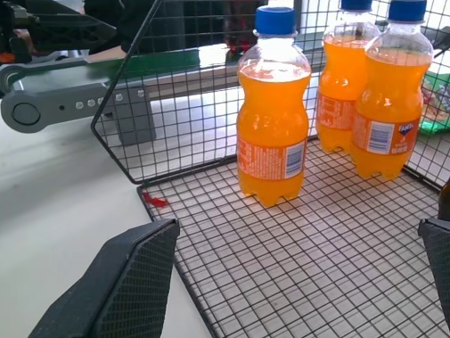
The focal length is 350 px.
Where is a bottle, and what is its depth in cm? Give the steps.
Location: (400, 54)
Edge pixels: (366, 83), (421, 92)
Size in the image = sqrt((421 - 366)**2 + (92 - 83)**2) = 56 px
True size ~ 5.1 cm
Distance from the camera = focal length * true size / size in the image = 350 * 5.1 / 56 = 31.9 cm
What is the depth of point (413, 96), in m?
0.319
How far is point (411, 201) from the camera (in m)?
0.349
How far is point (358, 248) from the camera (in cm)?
30.0
